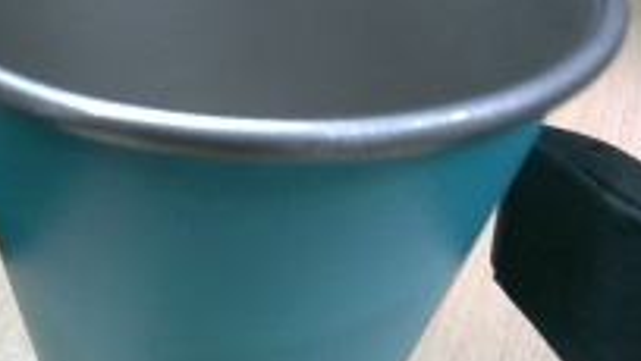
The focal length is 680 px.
**Where along the depth axis is the cup near [256, 174], counting from the camera (centimeters)? A rough figure will do.**
5cm.

**How far do you reckon the cup near [256, 174] is from point [278, 243] (centimeters)? A rough figure will do.**
2cm.

**From where the camera is, is point [353, 54] the more distant one compared to point [350, 246]?**
Yes.

**Check if point [114, 10] is closer to camera than point [325, 262].**
No.

**Quick one: point [476, 343] nearer the lens than point [278, 243]?**
No.

**How far is point [120, 249] from me, looking through this camera (centimeters)? A rough figure will do.**
6cm.

**What is the distance between point [114, 10] and point [353, 54], measured point to point (centimeters)? A rough figure will do.**
4cm.

